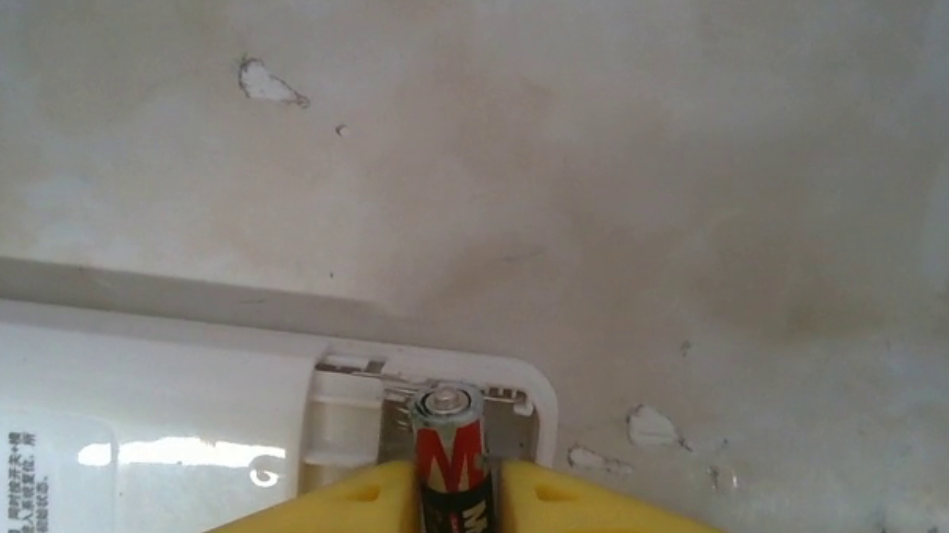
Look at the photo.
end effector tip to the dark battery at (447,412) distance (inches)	0.7
